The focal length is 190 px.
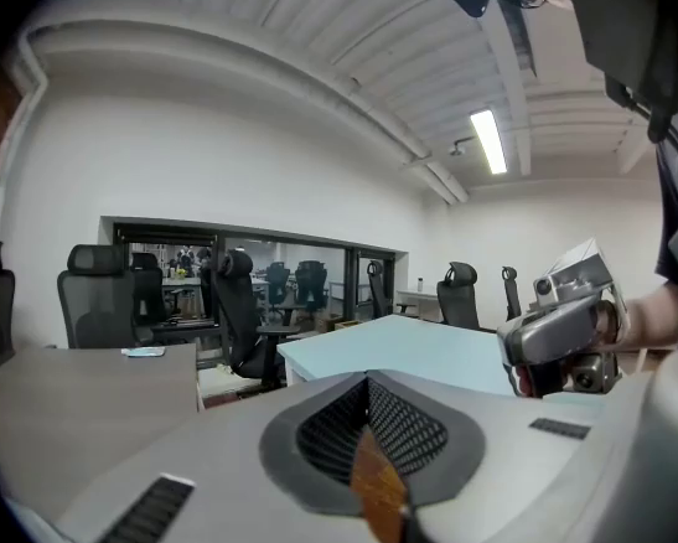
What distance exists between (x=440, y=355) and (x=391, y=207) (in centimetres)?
249.1

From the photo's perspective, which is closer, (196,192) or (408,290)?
(196,192)

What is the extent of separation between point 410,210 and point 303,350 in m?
3.095

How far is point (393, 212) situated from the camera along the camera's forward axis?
2.739 meters

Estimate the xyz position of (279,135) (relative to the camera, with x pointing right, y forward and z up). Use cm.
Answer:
(-60.7, 157.7, 131.2)

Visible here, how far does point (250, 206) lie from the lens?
4.950 ft

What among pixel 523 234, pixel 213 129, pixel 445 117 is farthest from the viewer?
pixel 523 234

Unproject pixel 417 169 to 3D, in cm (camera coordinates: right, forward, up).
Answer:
(96.2, 207.9, 131.8)

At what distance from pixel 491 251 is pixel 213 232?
142.96 inches

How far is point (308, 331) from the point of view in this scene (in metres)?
2.321

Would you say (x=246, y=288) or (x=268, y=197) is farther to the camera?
(x=268, y=197)

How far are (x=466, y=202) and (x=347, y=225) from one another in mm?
2269

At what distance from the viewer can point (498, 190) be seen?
7.462ft

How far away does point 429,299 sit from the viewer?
2774 millimetres

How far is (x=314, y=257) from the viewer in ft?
7.523

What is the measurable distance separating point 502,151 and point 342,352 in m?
2.351

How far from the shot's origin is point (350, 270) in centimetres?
261.3

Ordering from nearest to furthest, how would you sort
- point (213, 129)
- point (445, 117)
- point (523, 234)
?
point (213, 129) → point (445, 117) → point (523, 234)

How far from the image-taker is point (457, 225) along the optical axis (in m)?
2.842

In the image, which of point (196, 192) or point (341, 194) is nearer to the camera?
point (196, 192)

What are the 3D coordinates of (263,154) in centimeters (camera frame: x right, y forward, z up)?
(-71.0, 151.7, 106.2)

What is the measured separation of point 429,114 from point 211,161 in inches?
91.64

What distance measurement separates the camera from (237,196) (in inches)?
56.21
